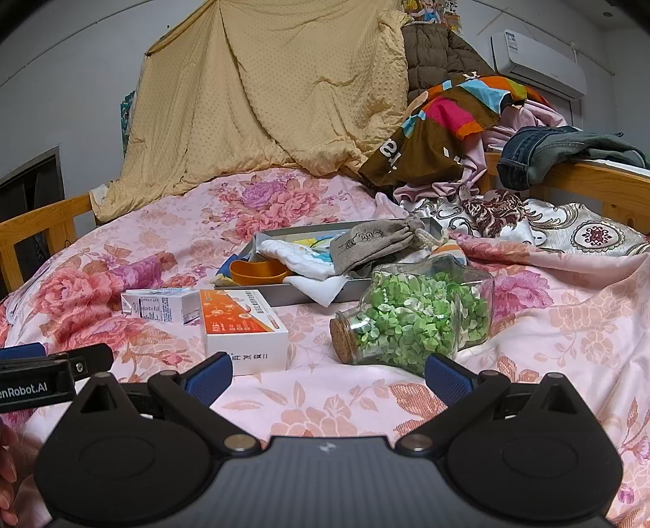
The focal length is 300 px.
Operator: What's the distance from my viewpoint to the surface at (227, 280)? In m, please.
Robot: I'd say 0.401 m.
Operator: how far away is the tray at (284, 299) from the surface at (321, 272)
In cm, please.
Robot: About 6.4 cm, straight-line.
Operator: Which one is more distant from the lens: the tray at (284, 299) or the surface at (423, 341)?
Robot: The farther one is the tray at (284, 299).
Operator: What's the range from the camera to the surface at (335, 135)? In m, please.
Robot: The surface at (335, 135) sits about 1.016 m away.
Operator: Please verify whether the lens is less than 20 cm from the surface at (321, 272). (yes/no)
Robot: No.
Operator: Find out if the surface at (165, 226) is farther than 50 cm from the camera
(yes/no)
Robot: Yes.
